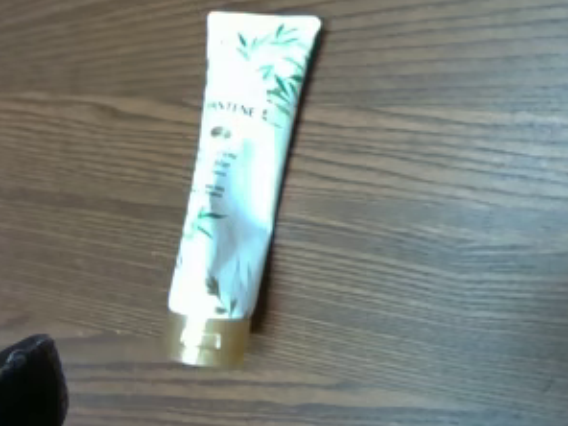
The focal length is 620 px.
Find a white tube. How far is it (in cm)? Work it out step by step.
Location: (261, 43)
Edge pixels: (216, 364), (264, 16)
Size in the image = √((264 − 216)² + (364 − 16)²) = 351 px
Actual size ≈ 20.8 cm
Depth = focal length × actual size / size in the image = 620 × 20.8 / 351 = 36.7 cm
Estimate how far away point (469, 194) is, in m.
0.35
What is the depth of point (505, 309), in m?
0.34
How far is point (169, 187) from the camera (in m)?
0.42
